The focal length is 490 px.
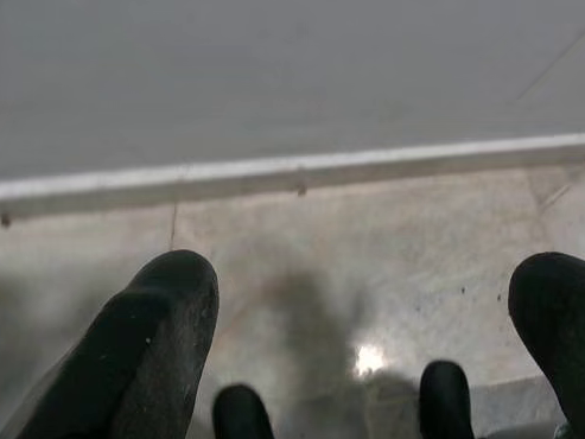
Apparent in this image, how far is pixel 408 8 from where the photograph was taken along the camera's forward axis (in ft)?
1.178

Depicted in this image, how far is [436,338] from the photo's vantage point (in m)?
0.674

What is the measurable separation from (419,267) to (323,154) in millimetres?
225

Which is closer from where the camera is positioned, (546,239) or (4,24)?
(4,24)

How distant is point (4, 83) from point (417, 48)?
331 millimetres

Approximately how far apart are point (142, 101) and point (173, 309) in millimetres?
396

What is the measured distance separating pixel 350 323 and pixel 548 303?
596 mm

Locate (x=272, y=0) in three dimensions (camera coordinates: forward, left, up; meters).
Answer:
(0.334, 0.013, 0.149)

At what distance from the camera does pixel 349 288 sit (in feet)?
2.219

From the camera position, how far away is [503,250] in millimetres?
723

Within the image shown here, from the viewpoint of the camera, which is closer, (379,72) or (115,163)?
(379,72)

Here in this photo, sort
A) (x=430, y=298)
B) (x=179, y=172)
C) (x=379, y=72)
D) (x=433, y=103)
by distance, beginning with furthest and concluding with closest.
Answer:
(x=430, y=298), (x=179, y=172), (x=433, y=103), (x=379, y=72)

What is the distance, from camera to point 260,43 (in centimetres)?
37.8

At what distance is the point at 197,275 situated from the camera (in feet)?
0.309

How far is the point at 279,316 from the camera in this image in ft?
2.153

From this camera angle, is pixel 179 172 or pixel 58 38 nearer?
pixel 58 38

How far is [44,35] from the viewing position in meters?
0.340

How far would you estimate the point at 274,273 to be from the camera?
0.669 metres

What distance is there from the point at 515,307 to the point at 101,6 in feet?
1.046

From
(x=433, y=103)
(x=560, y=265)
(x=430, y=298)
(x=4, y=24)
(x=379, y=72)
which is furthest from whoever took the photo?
(x=430, y=298)

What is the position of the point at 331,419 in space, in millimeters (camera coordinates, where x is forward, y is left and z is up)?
(631, -53, -268)

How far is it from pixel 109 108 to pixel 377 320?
17.19 inches

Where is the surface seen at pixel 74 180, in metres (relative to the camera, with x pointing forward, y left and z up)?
(0.583, 0.253, 0.044)
